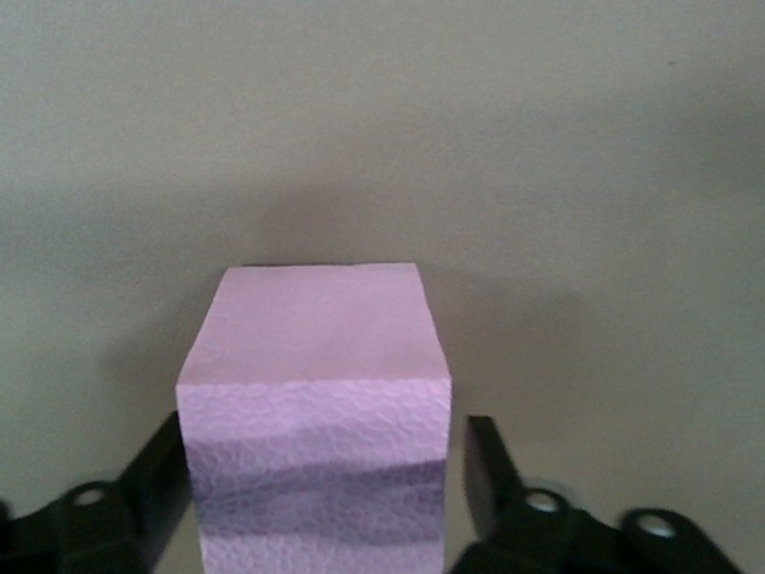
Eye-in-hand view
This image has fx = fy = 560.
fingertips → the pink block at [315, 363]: 5.5 centimetres
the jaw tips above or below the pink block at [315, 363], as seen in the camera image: below
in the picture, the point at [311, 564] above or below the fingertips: below
